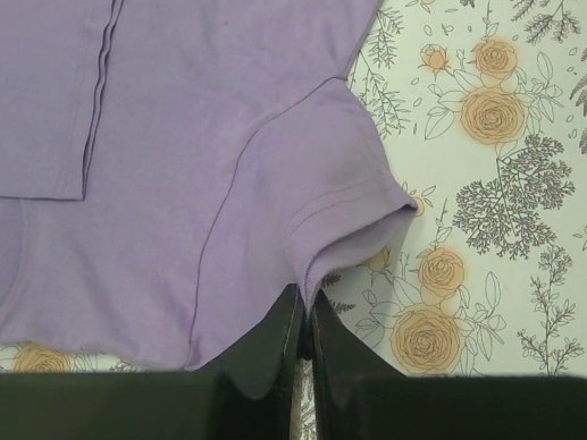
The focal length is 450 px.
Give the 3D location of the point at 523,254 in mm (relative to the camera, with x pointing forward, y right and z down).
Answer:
(253, 134, 20)

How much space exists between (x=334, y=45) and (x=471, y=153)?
0.391 ft

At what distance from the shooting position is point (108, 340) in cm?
27.7

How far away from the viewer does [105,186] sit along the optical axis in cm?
30.5

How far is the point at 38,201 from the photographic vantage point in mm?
310

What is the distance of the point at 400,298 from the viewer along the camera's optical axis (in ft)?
0.843

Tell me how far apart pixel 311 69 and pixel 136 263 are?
0.570ft

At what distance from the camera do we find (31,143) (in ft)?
1.055

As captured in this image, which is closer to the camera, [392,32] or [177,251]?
[177,251]

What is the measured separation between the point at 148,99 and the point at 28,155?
93mm

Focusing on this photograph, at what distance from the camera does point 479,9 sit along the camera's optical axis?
30.2 cm

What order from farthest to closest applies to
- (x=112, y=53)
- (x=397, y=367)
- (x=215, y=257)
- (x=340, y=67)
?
(x=112, y=53)
(x=340, y=67)
(x=215, y=257)
(x=397, y=367)

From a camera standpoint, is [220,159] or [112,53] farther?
[112,53]

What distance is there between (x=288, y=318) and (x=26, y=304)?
24.4cm

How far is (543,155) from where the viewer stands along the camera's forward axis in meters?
0.267

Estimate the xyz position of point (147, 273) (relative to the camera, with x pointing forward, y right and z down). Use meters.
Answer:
(0.285, -0.093, 0.035)

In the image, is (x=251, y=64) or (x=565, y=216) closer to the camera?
(x=565, y=216)

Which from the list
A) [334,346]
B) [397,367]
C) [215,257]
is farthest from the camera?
[215,257]

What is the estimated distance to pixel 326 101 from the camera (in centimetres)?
29.2

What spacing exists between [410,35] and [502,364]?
219mm

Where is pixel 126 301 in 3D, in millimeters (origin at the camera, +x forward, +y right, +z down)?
(282, -105, 51)

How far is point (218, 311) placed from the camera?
0.271m

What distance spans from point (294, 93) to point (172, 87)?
0.286ft
